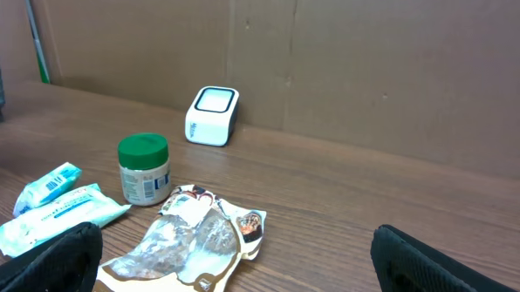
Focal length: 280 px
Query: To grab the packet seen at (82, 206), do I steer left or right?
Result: left
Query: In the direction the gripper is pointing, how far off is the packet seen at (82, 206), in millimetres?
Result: 203 mm
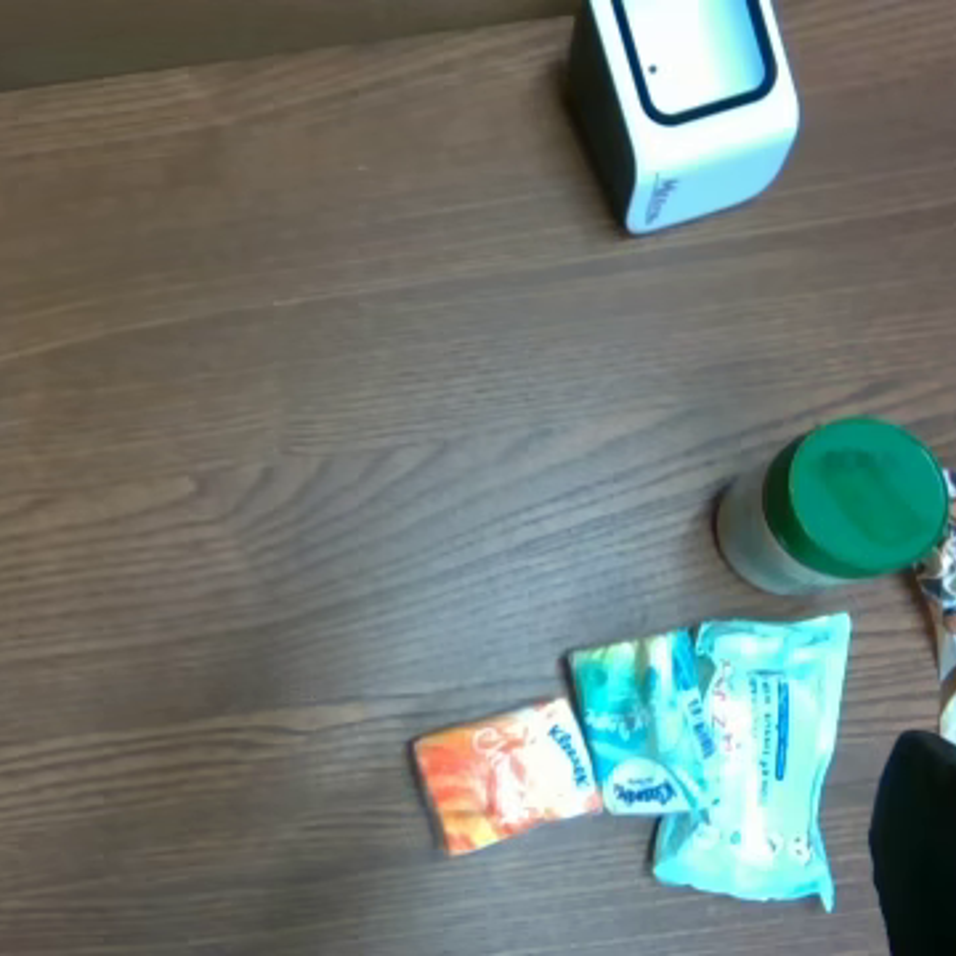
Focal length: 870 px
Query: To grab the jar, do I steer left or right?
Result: right
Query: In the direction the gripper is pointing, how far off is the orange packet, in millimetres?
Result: 216 mm
